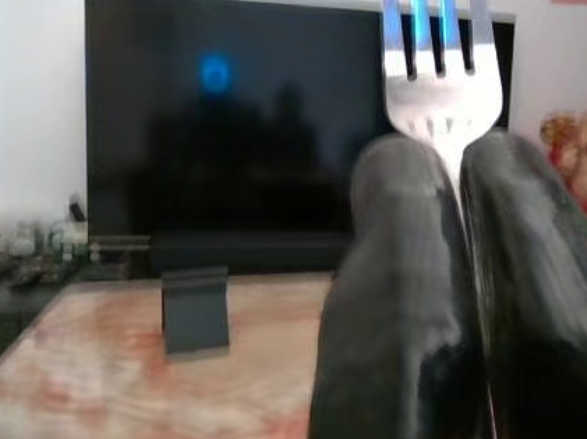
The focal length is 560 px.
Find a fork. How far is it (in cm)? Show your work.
Location: (446, 106)
Endpoints: (383, 68), (497, 57)
Size in pixels = √((497 − 383)² + (68 − 57)²) = 115 px
Actual size ≈ 2.5 cm
Depth = focal length × actual size ÷ size in pixels = 560 × 2.5 ÷ 115 = 12.2 cm
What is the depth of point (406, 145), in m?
0.089
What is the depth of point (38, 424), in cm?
44.1
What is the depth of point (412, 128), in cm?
10.8
